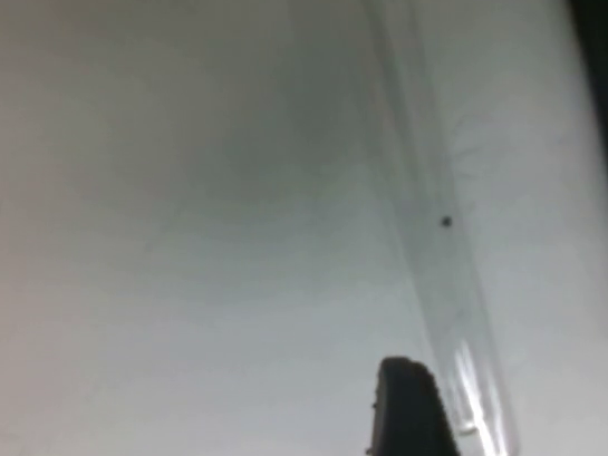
What's the depth of the point at <109, 377> in this frame?
Answer: I'd say 0.140 m.
Give me the range from the camera to the table at pixel <106, 248>.
Answer: Looks like 0.136 m.
Estimate the camera's range to the point at <292, 22>.
Answer: I'd estimate 0.138 m.
What's the range from the camera to the point at <365, 42>?
Answer: Roughly 0.142 m.
